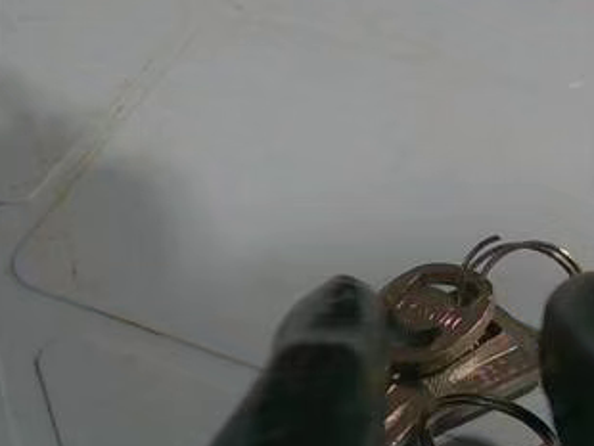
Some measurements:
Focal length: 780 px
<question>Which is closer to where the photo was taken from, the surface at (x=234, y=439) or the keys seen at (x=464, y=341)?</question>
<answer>I'd say the surface at (x=234, y=439).</answer>
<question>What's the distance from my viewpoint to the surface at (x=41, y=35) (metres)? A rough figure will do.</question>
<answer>Its depth is about 0.20 m.</answer>
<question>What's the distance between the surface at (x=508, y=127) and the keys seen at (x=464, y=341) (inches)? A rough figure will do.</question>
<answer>3 in</answer>
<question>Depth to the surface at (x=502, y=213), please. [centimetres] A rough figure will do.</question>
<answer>Close to 15 cm.</answer>
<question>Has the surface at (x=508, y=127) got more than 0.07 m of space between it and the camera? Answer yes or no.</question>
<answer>Yes</answer>
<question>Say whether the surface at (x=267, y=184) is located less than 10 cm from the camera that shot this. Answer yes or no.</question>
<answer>No</answer>
